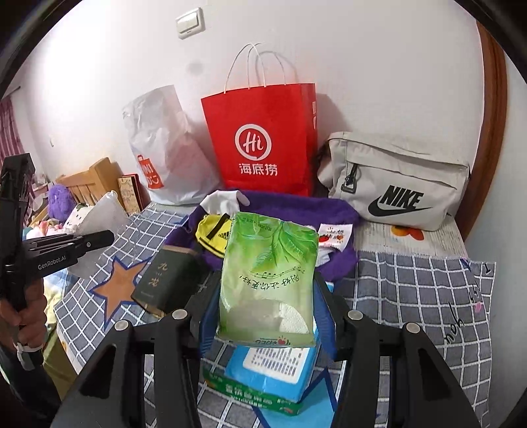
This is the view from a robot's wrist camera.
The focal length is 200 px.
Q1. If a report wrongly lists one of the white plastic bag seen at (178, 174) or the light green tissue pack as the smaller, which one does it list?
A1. the white plastic bag

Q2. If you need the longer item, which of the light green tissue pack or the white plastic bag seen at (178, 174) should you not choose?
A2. the light green tissue pack

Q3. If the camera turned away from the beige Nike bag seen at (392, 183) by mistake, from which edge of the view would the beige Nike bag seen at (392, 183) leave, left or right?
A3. right

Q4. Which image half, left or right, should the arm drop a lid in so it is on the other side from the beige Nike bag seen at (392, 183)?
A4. left

